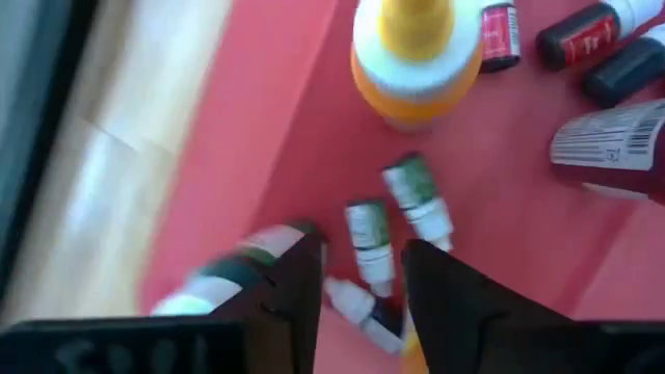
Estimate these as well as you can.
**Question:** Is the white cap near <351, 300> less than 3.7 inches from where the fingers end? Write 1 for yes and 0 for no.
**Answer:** 1

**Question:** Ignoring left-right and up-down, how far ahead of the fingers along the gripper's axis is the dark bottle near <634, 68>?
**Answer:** approx. 1.8 inches

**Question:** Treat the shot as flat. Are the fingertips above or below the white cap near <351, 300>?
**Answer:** above

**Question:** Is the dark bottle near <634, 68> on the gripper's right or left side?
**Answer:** right

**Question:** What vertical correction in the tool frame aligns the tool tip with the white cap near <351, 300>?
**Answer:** down 2.1 inches

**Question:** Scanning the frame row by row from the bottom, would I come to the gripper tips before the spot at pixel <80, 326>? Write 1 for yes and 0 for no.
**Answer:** 0

